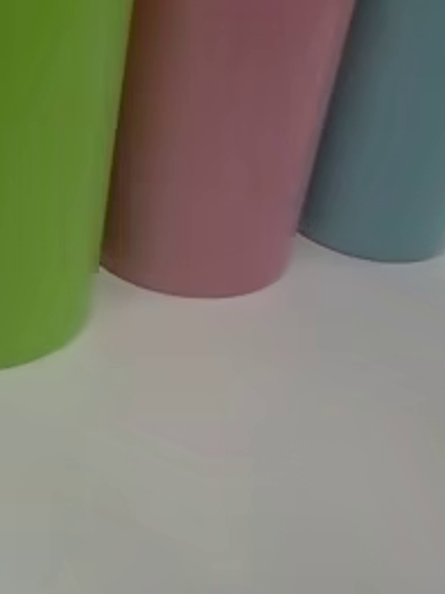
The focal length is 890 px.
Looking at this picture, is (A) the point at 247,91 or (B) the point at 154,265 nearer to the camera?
(A) the point at 247,91

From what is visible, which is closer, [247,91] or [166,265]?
[247,91]

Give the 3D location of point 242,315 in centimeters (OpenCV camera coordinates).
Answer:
(1.4, 1.2, 58.9)

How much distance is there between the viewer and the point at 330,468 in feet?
1.56

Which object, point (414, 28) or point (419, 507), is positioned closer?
point (419, 507)

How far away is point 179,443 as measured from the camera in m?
0.48

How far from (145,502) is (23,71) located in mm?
211

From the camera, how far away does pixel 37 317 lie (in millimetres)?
499

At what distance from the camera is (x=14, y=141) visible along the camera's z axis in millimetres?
426

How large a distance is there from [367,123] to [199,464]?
28.3 cm

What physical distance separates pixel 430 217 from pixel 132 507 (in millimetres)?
343

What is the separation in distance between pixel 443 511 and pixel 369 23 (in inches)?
12.72

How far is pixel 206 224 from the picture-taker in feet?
1.85

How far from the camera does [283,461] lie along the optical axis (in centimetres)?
47.6

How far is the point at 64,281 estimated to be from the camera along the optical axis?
50.2 cm

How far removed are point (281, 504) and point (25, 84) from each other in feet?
0.78

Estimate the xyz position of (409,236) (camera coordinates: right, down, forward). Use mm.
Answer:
(143, -47, 666)

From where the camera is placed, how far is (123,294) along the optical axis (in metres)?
0.59

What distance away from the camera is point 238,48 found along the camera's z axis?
1.636ft

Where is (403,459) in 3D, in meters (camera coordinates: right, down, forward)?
(0.101, 0.091, 0.489)

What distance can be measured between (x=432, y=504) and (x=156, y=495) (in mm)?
144
